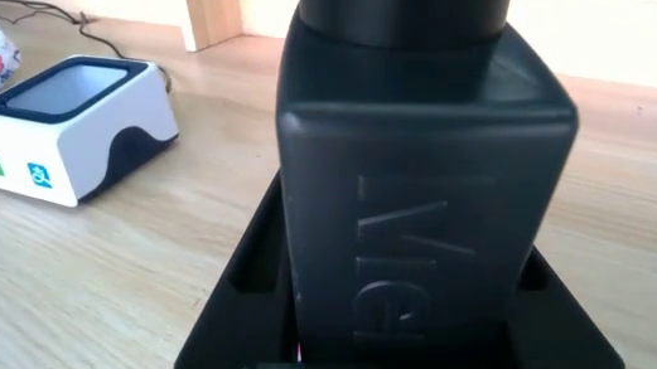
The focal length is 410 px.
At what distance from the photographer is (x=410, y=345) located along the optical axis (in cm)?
7.4

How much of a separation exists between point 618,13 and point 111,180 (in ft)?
1.625

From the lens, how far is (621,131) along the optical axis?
0.352 meters

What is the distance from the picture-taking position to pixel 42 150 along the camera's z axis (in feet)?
0.914

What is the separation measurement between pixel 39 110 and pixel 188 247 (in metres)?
0.155

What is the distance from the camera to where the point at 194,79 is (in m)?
0.508

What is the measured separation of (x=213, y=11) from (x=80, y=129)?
0.390 m

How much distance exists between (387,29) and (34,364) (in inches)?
8.91

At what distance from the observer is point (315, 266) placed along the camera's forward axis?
0.211ft

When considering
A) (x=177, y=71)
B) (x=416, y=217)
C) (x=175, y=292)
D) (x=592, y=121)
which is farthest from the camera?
(x=177, y=71)

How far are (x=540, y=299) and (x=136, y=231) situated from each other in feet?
0.838

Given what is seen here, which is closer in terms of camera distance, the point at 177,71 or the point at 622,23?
the point at 622,23

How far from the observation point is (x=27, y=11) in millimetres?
904

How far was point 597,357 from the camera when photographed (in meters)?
0.066

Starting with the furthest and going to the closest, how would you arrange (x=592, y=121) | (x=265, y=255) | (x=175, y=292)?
1. (x=592, y=121)
2. (x=175, y=292)
3. (x=265, y=255)

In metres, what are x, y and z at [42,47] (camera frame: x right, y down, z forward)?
(-0.437, -0.211, 0.656)

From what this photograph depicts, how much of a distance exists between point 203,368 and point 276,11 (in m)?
0.621

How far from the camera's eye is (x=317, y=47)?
0.198 ft

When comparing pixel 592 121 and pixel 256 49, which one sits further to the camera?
pixel 256 49

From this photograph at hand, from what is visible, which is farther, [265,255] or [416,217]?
[265,255]

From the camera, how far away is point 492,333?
71 millimetres

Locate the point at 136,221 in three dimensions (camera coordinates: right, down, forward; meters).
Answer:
(-0.127, 0.024, 0.283)

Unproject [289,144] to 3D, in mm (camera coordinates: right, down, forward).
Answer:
(-5, -5, 53)
